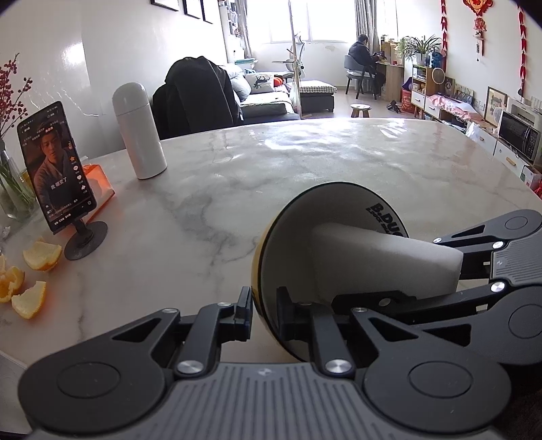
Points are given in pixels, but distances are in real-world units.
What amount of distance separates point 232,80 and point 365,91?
2.733 m

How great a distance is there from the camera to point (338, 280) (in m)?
0.150

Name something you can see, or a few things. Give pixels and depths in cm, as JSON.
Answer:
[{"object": "white marble table", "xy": [305, 162], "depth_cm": 39.8}, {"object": "tall white cylindrical flask", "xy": [139, 131], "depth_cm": 37.1}, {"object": "round stand", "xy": [86, 241], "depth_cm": 30.1}]

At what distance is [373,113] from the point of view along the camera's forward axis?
115.78 inches

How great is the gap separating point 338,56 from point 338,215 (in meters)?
4.997

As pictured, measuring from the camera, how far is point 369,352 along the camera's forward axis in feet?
0.223

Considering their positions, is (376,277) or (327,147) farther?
(327,147)

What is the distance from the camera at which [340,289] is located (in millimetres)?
150

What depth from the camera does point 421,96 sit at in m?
2.513

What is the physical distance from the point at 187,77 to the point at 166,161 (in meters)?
0.718

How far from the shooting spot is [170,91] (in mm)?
954

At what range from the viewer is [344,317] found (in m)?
0.094

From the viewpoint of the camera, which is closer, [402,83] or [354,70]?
[402,83]

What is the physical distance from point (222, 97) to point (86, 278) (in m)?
0.954

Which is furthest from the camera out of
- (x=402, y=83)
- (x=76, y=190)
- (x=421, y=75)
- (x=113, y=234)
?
(x=402, y=83)

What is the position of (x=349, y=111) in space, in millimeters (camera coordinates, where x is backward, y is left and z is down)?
(-3067, -1186, -1698)

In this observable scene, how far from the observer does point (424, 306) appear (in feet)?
0.324

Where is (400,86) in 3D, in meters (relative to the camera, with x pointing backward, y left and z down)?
(-3.141, -2.230, -2.393)
